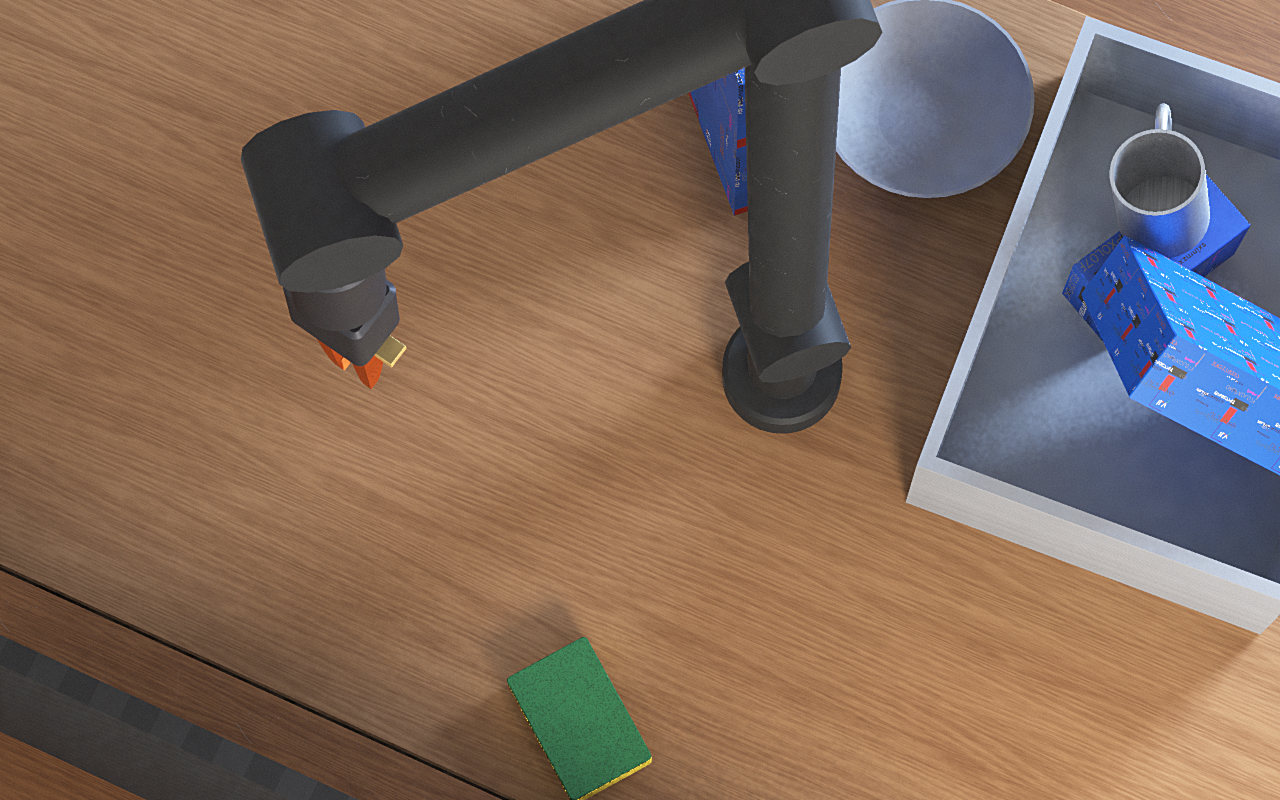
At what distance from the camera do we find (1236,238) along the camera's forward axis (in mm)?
2251

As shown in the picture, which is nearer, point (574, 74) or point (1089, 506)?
point (574, 74)

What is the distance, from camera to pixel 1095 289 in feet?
7.21

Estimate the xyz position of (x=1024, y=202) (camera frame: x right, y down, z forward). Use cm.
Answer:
(30.3, -15.6, 220.5)

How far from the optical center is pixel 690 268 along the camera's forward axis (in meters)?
2.32

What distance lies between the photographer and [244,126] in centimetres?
236.5

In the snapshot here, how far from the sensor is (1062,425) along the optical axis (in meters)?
2.28

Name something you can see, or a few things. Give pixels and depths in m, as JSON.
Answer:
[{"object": "mug", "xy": [1161, 189], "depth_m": 2.243}, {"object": "sponge", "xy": [579, 720], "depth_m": 2.192}]

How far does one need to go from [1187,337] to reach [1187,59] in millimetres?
288

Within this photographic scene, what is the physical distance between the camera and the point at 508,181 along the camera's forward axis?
2.35 meters

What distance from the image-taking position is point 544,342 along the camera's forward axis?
2307mm

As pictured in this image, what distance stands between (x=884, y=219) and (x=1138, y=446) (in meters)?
0.28

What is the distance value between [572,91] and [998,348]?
0.83 m

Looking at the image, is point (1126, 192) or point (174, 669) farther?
point (174, 669)

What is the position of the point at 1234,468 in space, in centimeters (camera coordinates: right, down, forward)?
(48.1, 5.5, 226.3)

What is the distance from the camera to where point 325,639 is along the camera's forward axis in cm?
224.3

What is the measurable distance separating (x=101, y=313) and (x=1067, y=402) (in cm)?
80.1

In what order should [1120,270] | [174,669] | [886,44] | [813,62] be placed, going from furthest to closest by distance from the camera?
[174,669]
[886,44]
[1120,270]
[813,62]
